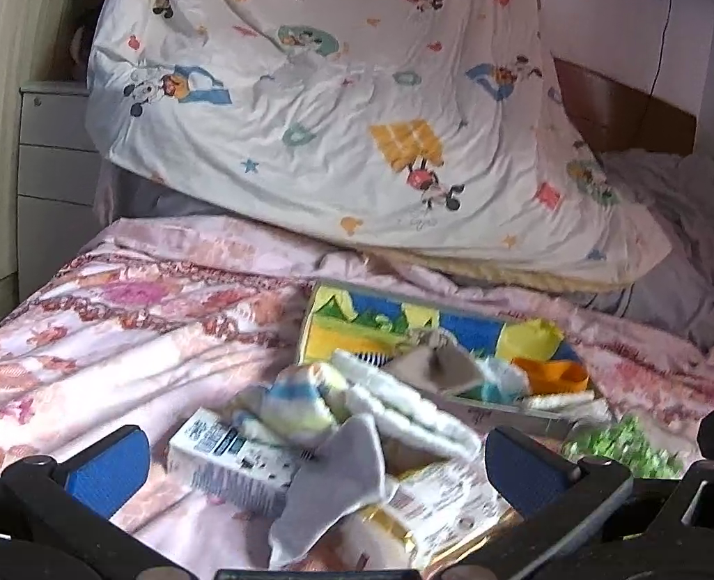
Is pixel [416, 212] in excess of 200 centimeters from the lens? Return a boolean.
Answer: False
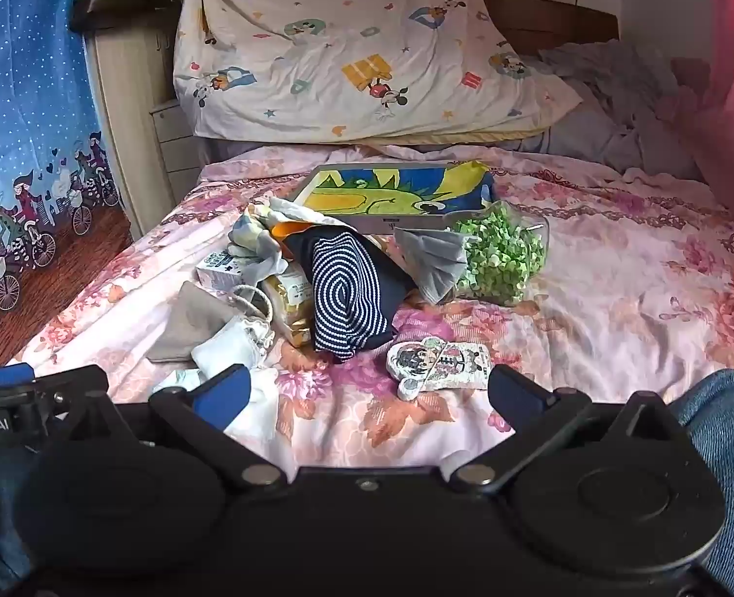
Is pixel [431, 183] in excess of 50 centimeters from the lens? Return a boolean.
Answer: True
